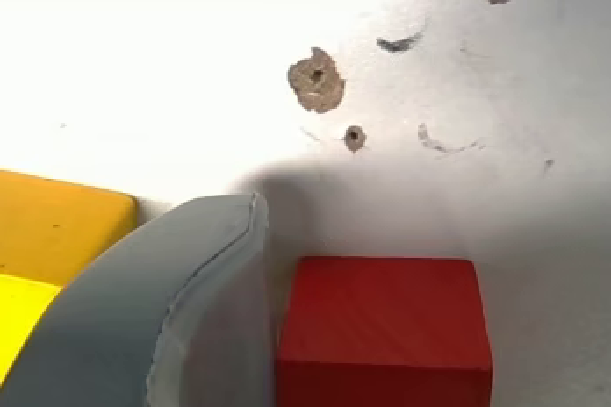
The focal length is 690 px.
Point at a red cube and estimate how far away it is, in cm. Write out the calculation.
Pixel: (387, 367)
Edges: (278, 357), (489, 375)
Span in the image = √((489 − 278)² + (375 − 357)²) = 212 px
True span ≈ 3.7 cm
Distance = focal length × true span / span in the image = 690 × 3.7 / 212 = 12.0 cm
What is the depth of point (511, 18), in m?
0.13
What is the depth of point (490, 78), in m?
0.13
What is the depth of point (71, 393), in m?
0.08
